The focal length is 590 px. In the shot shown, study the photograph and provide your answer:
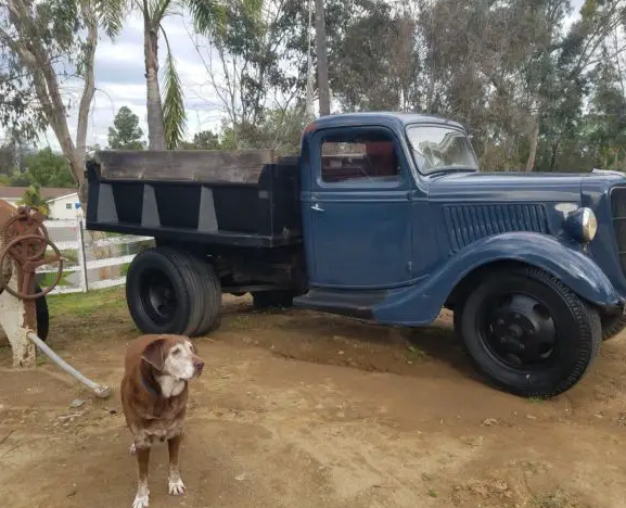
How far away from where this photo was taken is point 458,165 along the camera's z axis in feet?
16.6

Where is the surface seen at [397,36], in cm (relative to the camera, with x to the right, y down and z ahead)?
(226, -581, 1584)

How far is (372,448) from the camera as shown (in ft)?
10.8

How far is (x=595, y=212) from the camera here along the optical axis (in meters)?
3.96

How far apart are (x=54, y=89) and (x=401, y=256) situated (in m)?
12.5

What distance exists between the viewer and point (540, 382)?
12.8 ft

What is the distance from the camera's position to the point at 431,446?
332cm

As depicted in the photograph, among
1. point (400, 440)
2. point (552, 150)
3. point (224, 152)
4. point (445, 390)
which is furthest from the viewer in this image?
point (552, 150)

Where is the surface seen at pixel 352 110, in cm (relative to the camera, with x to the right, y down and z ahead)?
(111, -407, 1679)

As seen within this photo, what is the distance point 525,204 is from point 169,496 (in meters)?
2.95

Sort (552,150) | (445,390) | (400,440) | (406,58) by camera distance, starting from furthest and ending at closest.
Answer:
1. (552,150)
2. (406,58)
3. (445,390)
4. (400,440)

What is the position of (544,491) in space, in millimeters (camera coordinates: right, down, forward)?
(1120, 1149, 2849)

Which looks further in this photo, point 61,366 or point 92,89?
point 92,89

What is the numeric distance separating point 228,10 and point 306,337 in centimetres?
904

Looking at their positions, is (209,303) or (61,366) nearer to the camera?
(61,366)

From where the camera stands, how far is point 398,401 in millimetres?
3946

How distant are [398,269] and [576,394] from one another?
5.08ft

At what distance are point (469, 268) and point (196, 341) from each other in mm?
2677

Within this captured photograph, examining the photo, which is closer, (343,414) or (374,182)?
(343,414)

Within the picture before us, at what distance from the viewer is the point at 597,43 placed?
23875mm

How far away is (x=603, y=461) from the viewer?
312cm

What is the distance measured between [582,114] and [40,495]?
84.2ft

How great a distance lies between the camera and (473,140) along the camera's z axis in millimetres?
16914
